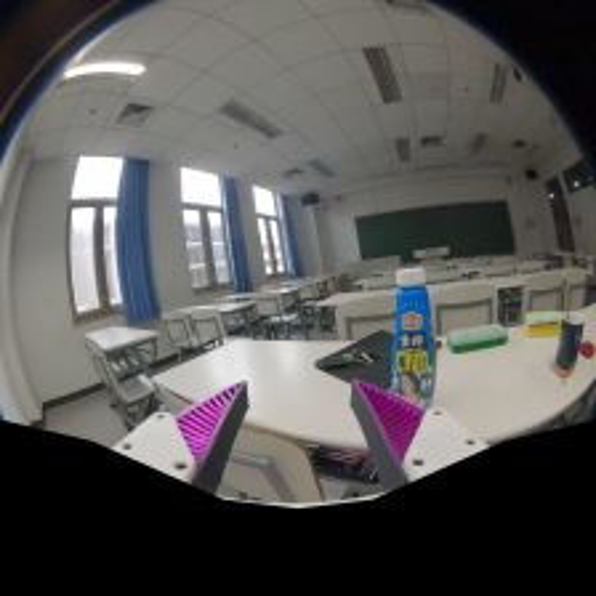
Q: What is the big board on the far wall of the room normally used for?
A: Writing lessons with chalk
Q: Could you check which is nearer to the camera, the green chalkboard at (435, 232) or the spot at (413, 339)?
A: the spot at (413, 339)
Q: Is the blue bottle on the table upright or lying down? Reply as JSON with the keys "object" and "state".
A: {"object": "blue bottle", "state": "upright"}
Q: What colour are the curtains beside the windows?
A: The curtains are blue.
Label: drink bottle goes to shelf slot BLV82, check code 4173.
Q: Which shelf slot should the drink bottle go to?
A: Slot BLV82
